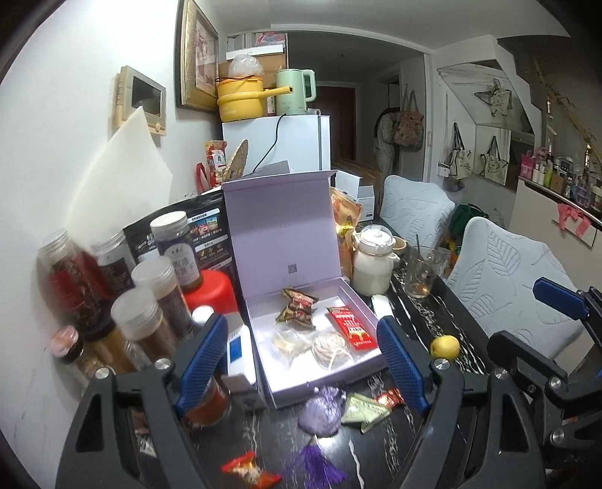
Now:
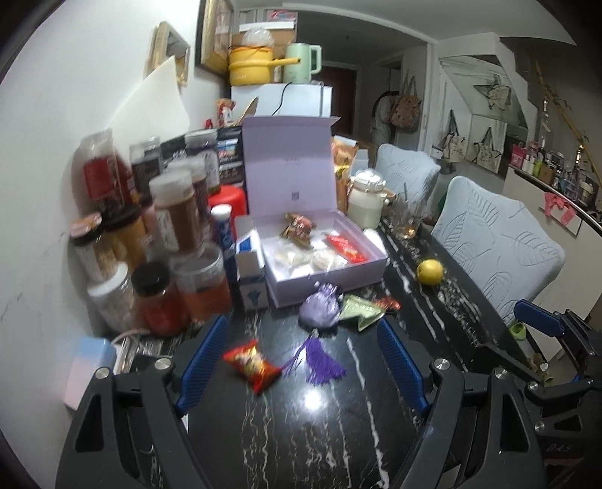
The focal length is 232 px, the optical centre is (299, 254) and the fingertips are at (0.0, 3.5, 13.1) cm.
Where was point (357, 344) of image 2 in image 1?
[359, 446]
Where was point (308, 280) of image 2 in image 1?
[306, 386]
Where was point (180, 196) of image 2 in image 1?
[146, 329]
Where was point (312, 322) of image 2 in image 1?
[311, 430]
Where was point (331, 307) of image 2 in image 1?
[332, 414]
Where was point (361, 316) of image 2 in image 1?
[364, 421]
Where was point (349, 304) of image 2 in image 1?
[353, 403]
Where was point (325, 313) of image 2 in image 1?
[325, 422]
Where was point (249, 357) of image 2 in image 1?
[246, 471]
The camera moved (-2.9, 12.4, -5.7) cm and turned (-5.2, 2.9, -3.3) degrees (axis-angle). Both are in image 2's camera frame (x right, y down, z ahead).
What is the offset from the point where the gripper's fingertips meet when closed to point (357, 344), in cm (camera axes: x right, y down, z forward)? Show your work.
Match in image 1: (359, 446)
Lens distortion: too large to triangulate
Depth ≈ 32.6 cm
Right of the camera ≈ 8.8 cm
Down from the camera ≈ 13.7 cm
From the fingertips = (right, down, depth) − fingertips = (8.8, 13.7, 32.6) − (0.0, 3.5, 13.1) = (8.8, 10.2, 19.5) cm
Between the fingers? no
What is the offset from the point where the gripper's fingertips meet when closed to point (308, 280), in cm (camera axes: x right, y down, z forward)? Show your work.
Match in image 1: (306, 386)
Lens distortion: too large to triangulate
Depth ≈ 37.3 cm
Right of the camera = (x − centre x) × depth / focal length = (308 − 299) × 37.3 / 232 = 1.4 cm
Down from the camera = (y − centre y) × depth / focal length = (280 − 254) × 37.3 / 232 = 4.2 cm
From the fingertips = (right, down, depth) − fingertips = (1.4, 4.2, 37.3) − (0.0, 3.5, 13.1) = (1.4, 0.7, 24.2) cm
Between the fingers? no
